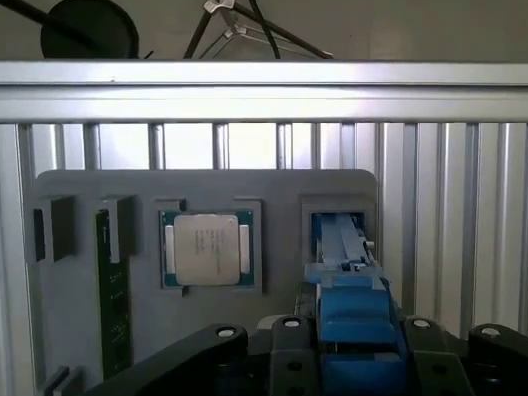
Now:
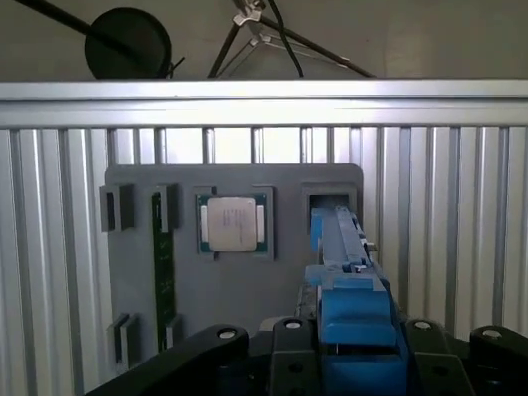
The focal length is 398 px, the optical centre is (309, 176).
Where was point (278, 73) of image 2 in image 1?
hidden
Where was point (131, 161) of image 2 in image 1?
[71, 167]
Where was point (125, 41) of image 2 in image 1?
[86, 32]
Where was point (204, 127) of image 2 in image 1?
[168, 122]
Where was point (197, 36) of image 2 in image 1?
[167, 28]
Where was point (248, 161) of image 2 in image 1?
[226, 166]
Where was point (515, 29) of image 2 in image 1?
[502, 25]
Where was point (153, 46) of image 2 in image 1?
[118, 38]
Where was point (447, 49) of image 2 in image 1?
[434, 45]
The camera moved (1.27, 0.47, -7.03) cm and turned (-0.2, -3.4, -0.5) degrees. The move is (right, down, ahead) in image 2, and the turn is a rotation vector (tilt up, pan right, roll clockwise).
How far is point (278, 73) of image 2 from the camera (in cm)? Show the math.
Match in image 1: hidden, so can't triangulate
Depth by eye ≈ 106.2 cm
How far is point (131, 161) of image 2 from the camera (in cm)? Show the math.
Match in image 1: (71, 167)
Lens distortion: small
Corrected for the turn = (71, 167) rotated by (0.2, 3.4, 0.5) degrees = (102, 164)
Disparity in x = 102 − 131 = -29 px
Pixels from centre = 102 − 309 = -207 px
Depth = (focal length × move right − pixels from centre × move ahead) ÷ disparity = (398 × 1.27 − (-207) × (-7.03)) ÷ (-29) = (505.46 − 1455.21) ÷ (-29) = -949.75 ÷ (-29) = 32.8 cm
